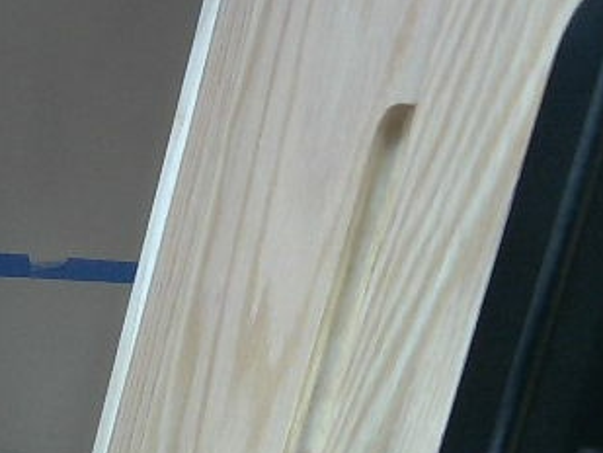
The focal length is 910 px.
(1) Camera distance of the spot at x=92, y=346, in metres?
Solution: Approximately 0.399 m.
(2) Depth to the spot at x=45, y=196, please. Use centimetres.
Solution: The depth is 37.5 cm.
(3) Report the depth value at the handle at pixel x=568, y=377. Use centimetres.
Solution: Looks like 17.1 cm.
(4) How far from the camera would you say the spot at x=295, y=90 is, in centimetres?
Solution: About 31.2 cm from the camera.
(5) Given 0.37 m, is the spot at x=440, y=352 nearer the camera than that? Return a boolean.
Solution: True
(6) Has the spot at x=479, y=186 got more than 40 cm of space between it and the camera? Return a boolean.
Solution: False
